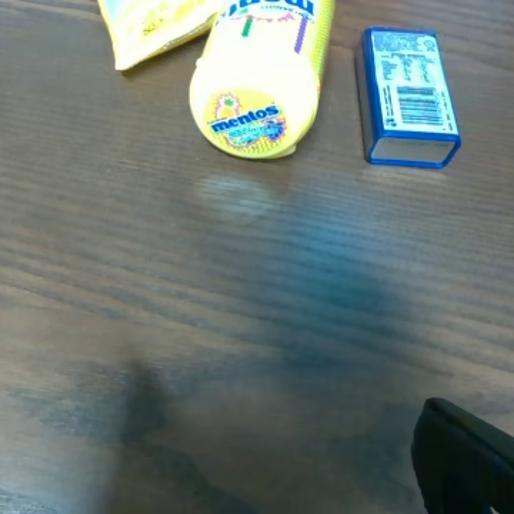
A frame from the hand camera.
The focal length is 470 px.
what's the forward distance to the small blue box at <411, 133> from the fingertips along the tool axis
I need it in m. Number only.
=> 0.144
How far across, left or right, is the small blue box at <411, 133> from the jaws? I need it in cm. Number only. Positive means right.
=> 9.8
